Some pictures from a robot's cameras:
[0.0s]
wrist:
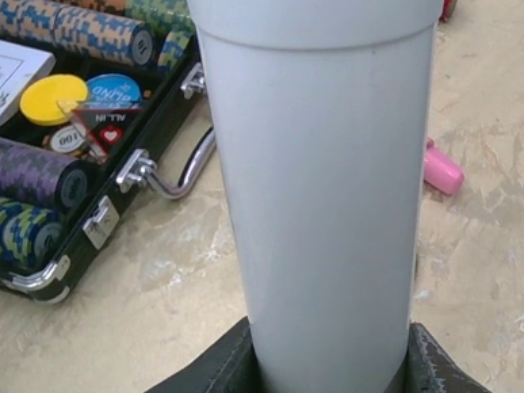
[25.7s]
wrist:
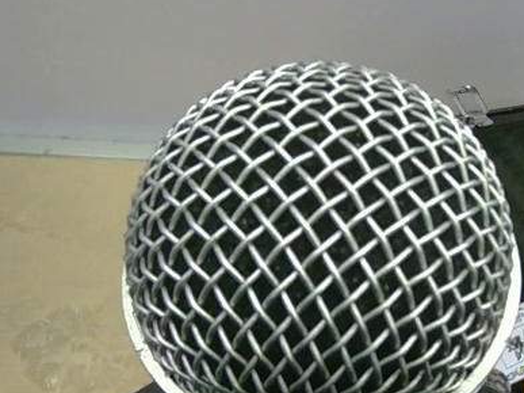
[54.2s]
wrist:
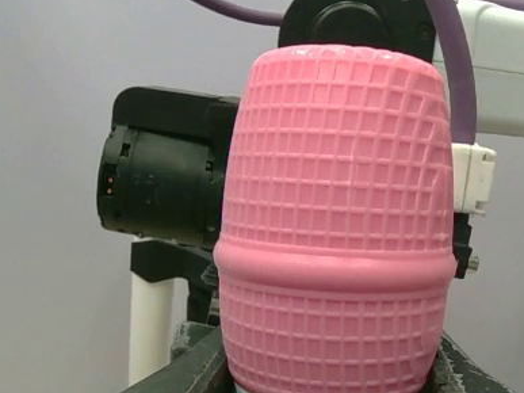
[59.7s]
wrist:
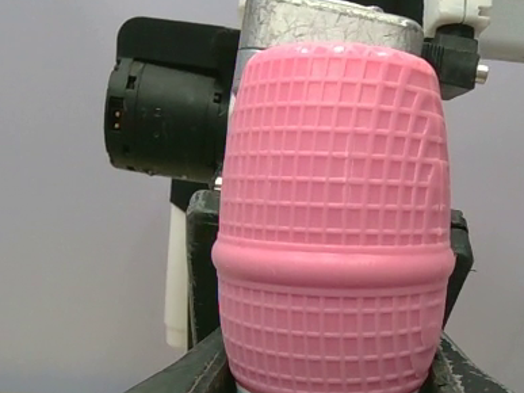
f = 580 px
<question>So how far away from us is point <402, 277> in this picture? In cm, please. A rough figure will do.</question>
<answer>9 cm.</answer>
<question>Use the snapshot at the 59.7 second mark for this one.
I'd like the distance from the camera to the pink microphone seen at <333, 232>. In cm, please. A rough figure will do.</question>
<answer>9 cm.</answer>
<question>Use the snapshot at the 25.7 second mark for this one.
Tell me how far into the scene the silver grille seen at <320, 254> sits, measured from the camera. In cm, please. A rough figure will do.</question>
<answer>6 cm.</answer>
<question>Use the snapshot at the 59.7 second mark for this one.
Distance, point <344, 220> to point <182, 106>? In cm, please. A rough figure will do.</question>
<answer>17 cm.</answer>
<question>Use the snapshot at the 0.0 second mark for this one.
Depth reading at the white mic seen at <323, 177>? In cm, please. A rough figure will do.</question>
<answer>8 cm.</answer>
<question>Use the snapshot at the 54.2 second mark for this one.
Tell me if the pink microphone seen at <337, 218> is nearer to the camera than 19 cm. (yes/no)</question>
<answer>Yes.</answer>
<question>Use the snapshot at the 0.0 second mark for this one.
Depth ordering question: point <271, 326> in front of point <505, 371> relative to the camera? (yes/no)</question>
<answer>Yes.</answer>
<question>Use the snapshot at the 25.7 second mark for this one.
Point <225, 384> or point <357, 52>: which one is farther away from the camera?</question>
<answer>Point <357, 52>.</answer>
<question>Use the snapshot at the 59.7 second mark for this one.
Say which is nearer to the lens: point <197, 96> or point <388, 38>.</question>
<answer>Point <388, 38>.</answer>
